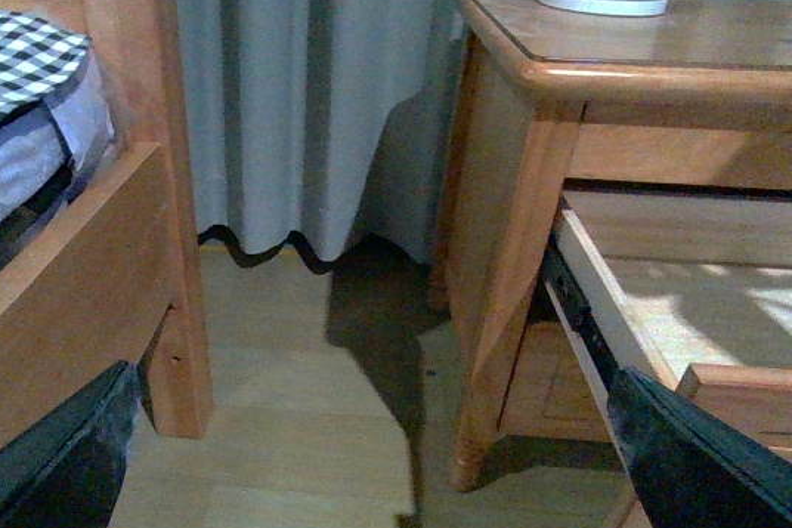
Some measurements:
Determine the left-right offset of the nightstand at (511, 122) from the fingertips.
A: 153 millimeters to the left
B: 153 millimeters to the right
-> B: 153 millimeters to the right
Does the TCP fall short of the nightstand at (511, 122) after 200 millimeters along its heading?
A: No
B: Yes
-> B: Yes
